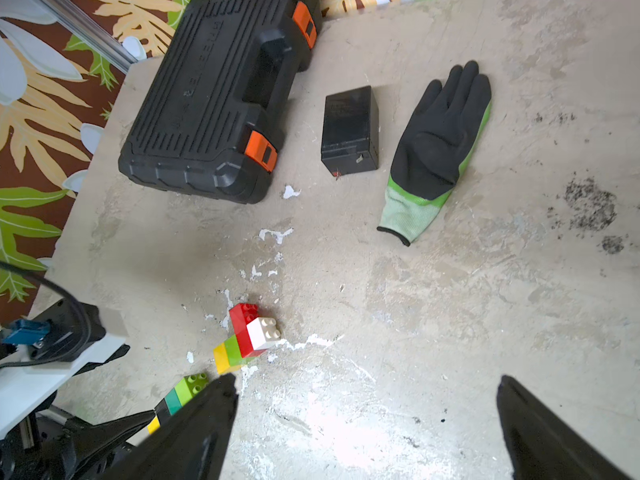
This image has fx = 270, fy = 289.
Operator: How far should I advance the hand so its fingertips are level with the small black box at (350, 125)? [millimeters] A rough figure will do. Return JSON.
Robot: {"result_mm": 324}
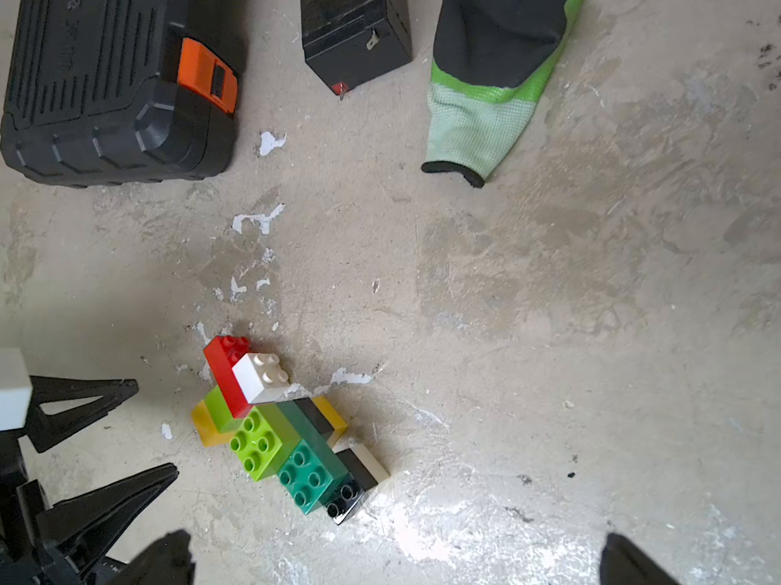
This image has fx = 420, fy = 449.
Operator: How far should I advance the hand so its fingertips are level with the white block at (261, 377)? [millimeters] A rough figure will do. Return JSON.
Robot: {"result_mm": 212}
